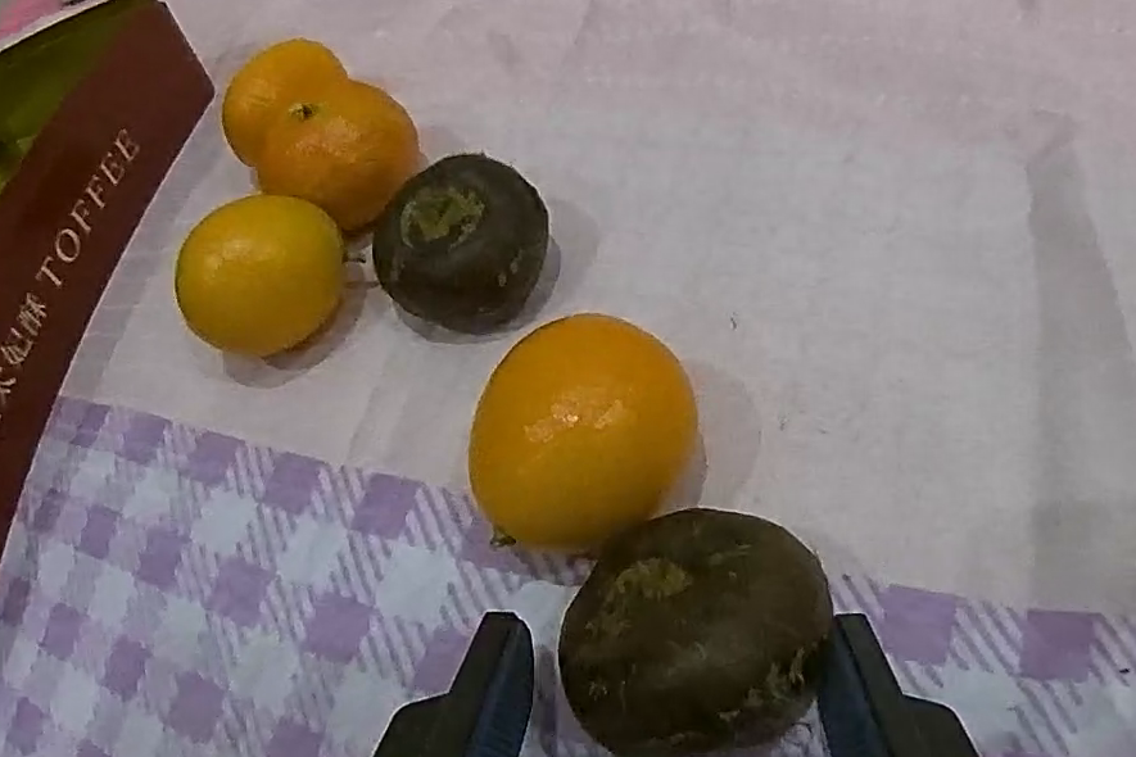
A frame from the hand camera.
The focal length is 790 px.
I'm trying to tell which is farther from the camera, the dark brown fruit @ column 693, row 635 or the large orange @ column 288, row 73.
The large orange
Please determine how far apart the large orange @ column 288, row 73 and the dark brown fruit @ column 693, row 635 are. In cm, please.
About 17.9 centimeters
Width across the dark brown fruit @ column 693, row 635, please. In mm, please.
About 37 millimeters
